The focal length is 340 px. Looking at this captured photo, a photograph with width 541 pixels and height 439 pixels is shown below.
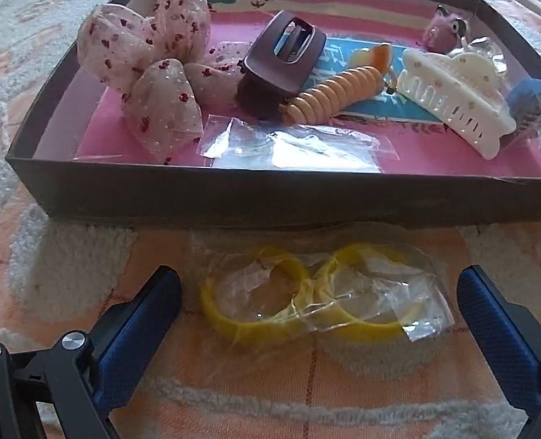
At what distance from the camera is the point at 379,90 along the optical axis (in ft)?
0.546

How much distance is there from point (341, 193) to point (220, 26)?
6.63 inches

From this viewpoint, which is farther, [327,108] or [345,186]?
[327,108]

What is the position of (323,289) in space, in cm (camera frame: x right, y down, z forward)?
(1.6, 2.1, 9.9)

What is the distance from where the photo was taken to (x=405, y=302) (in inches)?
3.69

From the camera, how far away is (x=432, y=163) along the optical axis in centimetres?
15.2

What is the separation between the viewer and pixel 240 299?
0.112 m

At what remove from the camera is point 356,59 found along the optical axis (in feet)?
0.568

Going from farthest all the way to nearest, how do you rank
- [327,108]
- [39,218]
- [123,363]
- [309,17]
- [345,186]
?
[309,17] → [327,108] → [39,218] → [345,186] → [123,363]

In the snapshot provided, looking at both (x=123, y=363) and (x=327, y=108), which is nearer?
(x=123, y=363)

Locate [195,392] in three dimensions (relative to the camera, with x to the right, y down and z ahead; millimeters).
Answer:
(-25, 54, 95)

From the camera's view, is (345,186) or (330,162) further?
(330,162)

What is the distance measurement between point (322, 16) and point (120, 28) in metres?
0.159

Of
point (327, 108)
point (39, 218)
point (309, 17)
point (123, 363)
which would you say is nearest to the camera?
point (123, 363)

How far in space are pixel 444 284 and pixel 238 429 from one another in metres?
0.092

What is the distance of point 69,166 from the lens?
93 millimetres

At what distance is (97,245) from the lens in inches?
4.70

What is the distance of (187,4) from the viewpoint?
15.2cm

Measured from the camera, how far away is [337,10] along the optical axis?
229mm

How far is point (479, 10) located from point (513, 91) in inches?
6.23

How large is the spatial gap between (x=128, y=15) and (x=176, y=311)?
13.6cm

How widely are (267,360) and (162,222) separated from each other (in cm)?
6.0

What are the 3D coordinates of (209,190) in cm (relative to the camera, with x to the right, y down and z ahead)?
(-1.9, -0.9, 10.3)
